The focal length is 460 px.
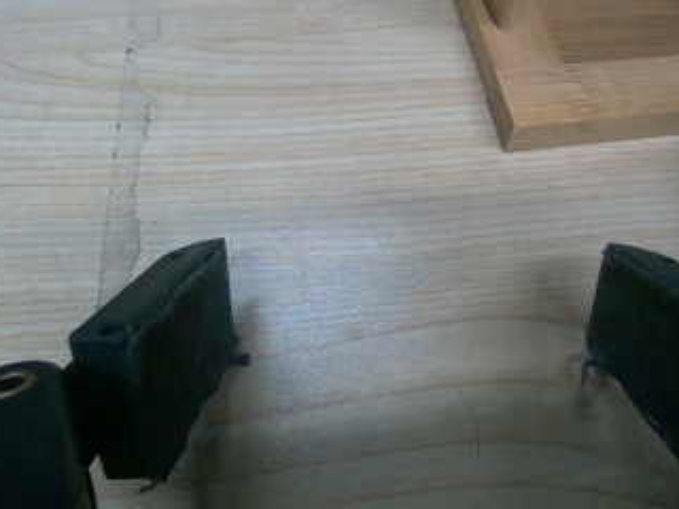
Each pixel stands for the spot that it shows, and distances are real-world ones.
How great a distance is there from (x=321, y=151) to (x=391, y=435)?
0.244ft

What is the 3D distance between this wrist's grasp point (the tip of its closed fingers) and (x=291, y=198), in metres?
0.037

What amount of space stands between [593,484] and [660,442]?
1.7 cm

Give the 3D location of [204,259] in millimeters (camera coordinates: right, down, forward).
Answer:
(-24, 1, 83)

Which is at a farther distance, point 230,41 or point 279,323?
point 230,41

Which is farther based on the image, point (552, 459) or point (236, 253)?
point (236, 253)

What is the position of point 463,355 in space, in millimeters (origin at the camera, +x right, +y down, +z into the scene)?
(27, 22, 99)

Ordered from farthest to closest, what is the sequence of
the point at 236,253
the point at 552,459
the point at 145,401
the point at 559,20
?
the point at 559,20, the point at 236,253, the point at 552,459, the point at 145,401

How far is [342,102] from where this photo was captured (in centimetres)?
13.3

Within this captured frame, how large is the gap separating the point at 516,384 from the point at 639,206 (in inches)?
2.32

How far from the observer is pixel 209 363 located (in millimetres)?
82

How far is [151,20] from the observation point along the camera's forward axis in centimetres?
15.3

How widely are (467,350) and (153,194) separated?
0.287 ft

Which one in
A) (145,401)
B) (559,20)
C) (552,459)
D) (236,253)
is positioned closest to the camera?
(145,401)

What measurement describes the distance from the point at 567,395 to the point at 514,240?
37mm

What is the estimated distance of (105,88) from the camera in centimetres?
14.1

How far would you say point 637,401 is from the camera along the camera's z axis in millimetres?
75

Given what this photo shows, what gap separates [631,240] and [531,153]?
0.034 m

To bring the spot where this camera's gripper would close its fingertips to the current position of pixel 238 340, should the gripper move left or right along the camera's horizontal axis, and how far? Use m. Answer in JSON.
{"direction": "left", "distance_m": 0.039}

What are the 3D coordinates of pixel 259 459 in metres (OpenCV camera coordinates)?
(-0.016, 0.041, 0.092)

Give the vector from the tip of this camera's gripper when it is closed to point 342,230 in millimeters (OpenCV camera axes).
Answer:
(-16, -14, 2)

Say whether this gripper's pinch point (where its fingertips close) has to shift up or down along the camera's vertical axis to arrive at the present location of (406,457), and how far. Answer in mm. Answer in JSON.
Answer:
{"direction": "down", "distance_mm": 33}

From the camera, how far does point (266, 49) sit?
0.475 feet

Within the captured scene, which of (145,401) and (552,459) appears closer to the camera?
(145,401)

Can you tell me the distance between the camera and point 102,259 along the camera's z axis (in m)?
0.114

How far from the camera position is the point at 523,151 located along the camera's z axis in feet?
0.401

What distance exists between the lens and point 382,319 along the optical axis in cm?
10.4
